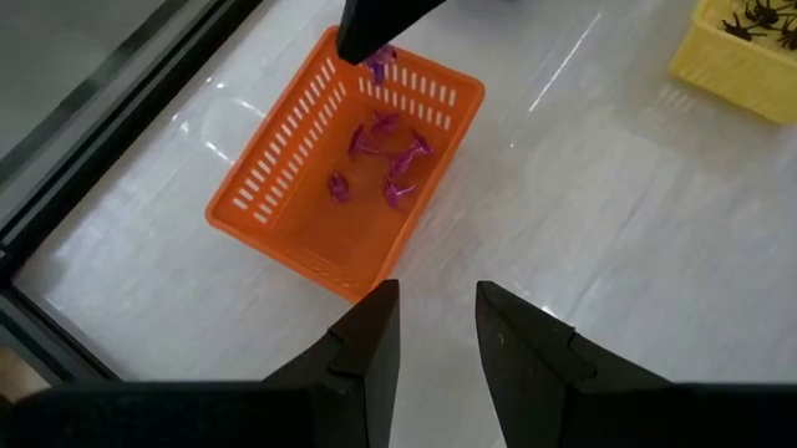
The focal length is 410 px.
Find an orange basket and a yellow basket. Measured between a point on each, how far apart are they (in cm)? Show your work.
Orange basket: at (339, 242), depth ≈ 28.0 cm
Yellow basket: at (742, 70), depth ≈ 25.9 cm
Difference in the image plane ≈ 28.8 cm
Depth difference = 28.0 − 25.9 = 2.1 cm
Total distance = √(difference in the image plane² + depth difference²) = √(28.8² + 2.1²) = 28.9 cm
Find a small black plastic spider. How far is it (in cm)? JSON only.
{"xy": [767, 20], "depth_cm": 30.5}
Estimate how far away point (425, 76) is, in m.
0.26
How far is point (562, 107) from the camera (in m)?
0.30
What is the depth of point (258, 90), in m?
0.32
